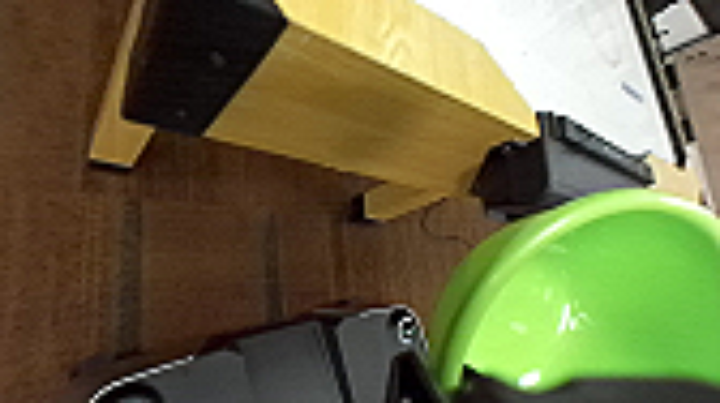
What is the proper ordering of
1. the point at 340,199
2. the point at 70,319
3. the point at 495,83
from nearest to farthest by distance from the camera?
the point at 495,83, the point at 70,319, the point at 340,199

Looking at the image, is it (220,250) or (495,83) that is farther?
(220,250)

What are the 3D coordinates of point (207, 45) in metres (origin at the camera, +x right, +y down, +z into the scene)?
(-0.074, -0.076, 0.188)

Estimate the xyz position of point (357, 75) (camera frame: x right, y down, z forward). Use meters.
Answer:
(-0.001, -0.072, 0.221)

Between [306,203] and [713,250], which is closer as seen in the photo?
[713,250]

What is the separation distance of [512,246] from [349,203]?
1.06 m

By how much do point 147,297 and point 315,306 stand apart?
1.340 ft

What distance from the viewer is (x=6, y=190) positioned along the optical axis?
0.72m

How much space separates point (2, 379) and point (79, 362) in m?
0.11

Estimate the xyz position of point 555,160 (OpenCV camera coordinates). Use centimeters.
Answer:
(15.5, -3.3, 30.8)

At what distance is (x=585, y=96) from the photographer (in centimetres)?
46.5

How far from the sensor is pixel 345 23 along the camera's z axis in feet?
0.66

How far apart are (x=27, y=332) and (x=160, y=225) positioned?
0.29 m

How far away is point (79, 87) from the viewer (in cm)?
82.8

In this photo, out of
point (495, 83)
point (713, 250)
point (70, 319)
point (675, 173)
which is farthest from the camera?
point (70, 319)

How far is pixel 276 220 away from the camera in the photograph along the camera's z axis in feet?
3.41

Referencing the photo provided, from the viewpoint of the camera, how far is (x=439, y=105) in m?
0.26

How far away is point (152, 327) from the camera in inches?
31.73

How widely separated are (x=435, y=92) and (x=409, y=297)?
1099 mm

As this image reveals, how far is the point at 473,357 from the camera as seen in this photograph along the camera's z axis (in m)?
0.17

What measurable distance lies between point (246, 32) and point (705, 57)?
7.855 feet

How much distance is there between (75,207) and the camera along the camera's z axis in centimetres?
77.5

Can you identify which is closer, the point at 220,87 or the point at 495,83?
the point at 220,87
